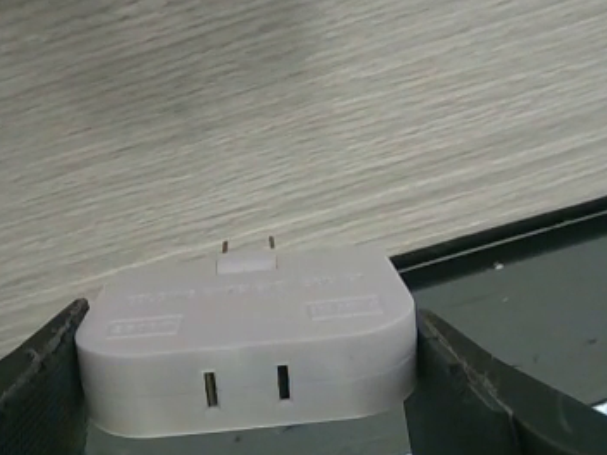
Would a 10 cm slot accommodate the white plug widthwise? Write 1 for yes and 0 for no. 1
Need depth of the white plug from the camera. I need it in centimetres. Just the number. 11.6
